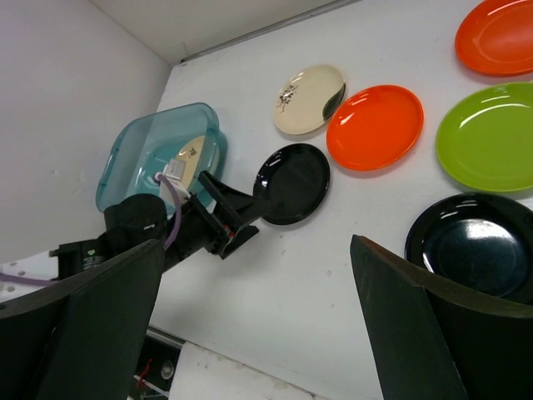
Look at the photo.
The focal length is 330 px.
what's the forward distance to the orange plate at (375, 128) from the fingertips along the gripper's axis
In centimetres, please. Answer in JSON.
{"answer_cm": 33.7}
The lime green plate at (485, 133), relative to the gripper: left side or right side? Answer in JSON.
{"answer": "right"}
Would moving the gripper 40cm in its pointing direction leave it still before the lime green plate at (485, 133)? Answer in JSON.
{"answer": false}
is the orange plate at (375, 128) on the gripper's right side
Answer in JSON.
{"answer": true}
